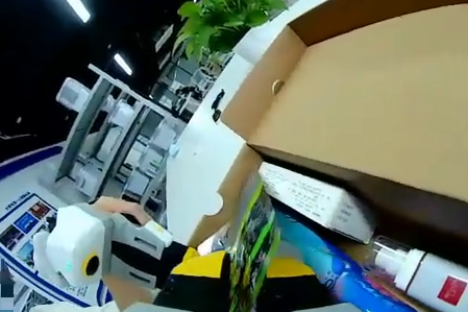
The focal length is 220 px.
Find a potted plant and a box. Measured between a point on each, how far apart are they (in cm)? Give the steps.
Potted plant: at (236, 4), depth ≈ 50.0 cm
Box: at (324, 202), depth ≈ 13.2 cm
Difference in the image plane ≈ 44.4 cm
Depth difference = 50.0 - 13.2 = 36.8 cm
Distance = sqrt(difference in the image plane^2 + depth difference^2) = sqrt(44.4^2 + 36.8^2) = 57.7 cm
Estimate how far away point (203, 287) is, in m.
0.074
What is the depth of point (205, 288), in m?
0.073
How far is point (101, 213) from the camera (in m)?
0.187
